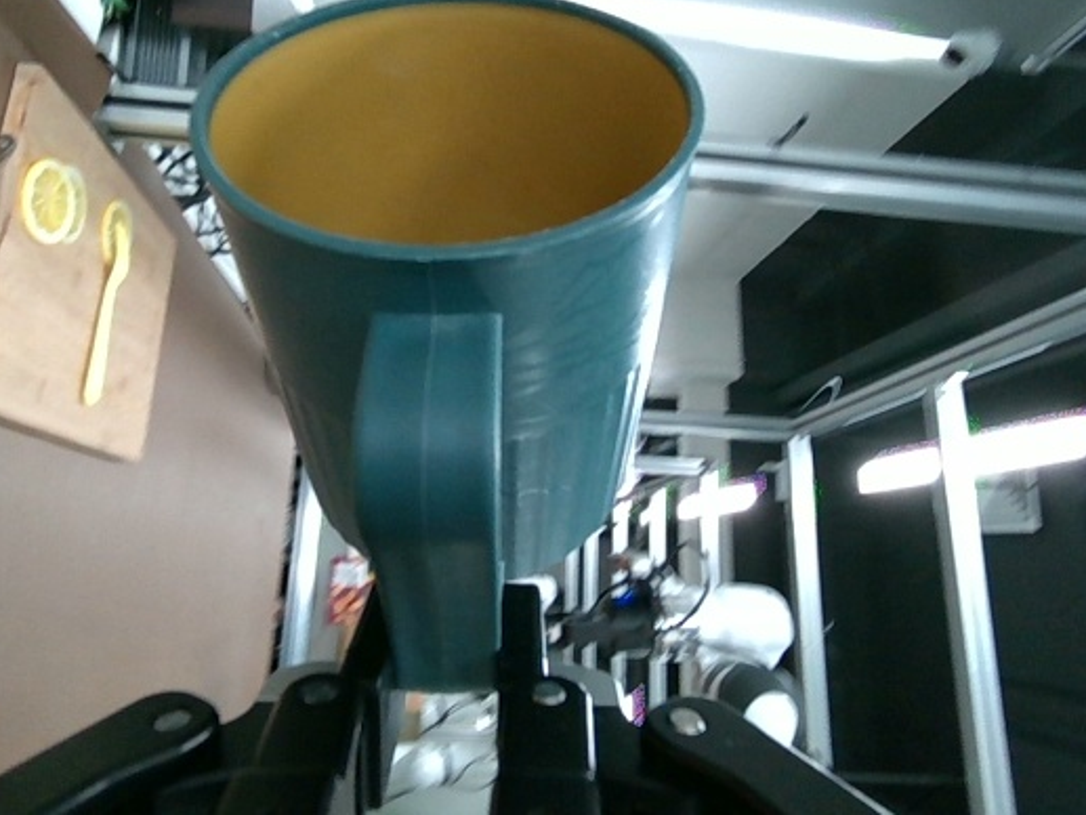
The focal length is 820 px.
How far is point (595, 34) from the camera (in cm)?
14.5
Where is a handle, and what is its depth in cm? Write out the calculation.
Location: (429, 393)
Edge pixels: (358, 502), (498, 502)
Size in pixels = 498 - 358 = 140 px
True size: about 1.7 cm
Distance = focal length * true size / size in pixels = 820 * 1.7 / 140 = 10.0 cm
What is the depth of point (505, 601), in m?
0.15
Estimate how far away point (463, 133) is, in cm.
16.7
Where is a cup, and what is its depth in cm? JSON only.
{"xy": [444, 169], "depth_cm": 17.1}
